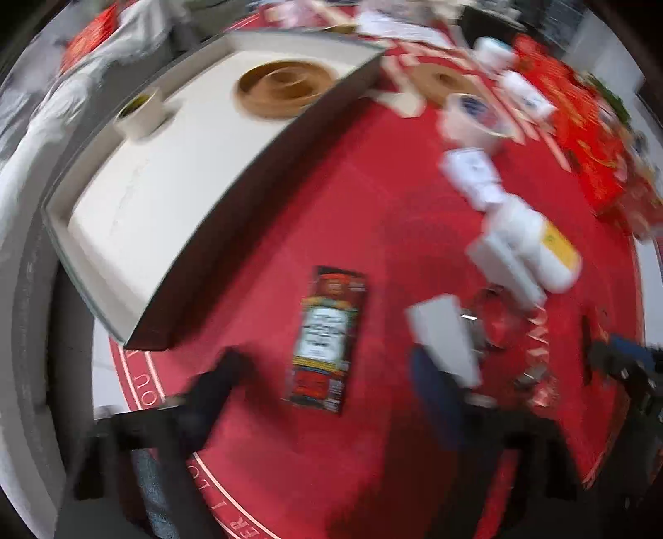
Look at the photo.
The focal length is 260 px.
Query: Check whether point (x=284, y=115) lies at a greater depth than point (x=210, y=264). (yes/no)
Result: Yes.
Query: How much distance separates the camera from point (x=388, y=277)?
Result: 13.1 centimeters.
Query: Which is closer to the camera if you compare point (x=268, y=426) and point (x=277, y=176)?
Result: Point (x=268, y=426).
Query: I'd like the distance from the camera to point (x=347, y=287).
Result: 12.0 centimeters.
